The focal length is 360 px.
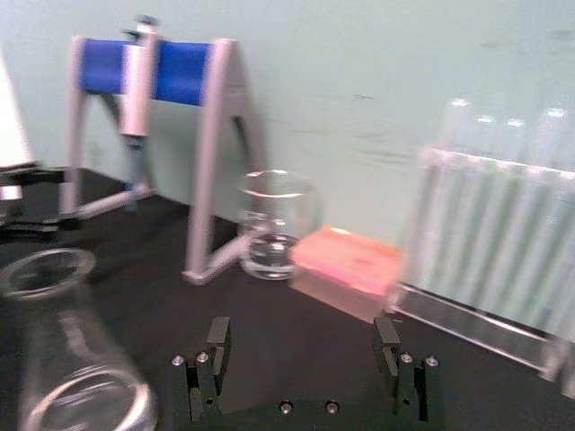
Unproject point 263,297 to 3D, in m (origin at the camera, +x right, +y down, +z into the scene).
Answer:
(-0.025, 0.096, 0.414)

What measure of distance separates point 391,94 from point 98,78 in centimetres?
39.5

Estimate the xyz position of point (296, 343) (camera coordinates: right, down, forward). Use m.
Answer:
(0.011, 0.127, 0.351)

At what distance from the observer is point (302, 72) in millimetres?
430

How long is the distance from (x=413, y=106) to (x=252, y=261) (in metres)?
0.26

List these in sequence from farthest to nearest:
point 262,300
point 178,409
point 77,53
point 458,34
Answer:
point 77,53 → point 262,300 → point 458,34 → point 178,409

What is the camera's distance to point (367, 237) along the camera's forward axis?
0.46m

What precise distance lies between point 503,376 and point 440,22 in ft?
1.10

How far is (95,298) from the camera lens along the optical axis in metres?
0.40

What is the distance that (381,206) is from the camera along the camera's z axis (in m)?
0.43

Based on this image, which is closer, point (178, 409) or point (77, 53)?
point (178, 409)

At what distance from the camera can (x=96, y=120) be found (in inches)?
28.31

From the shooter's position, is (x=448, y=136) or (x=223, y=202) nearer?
(x=448, y=136)

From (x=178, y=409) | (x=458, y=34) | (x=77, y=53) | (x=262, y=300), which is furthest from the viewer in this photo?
(x=77, y=53)

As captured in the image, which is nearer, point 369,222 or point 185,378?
point 185,378

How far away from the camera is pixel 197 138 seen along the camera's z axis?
575mm

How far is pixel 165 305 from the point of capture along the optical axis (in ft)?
1.29

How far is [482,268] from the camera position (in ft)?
1.26

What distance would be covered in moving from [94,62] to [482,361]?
1.955 feet

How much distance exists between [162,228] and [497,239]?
17.94 inches

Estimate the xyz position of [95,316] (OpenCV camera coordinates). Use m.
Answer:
(-0.201, 0.107, 0.373)

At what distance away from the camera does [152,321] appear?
370 mm

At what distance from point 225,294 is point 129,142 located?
0.22 meters
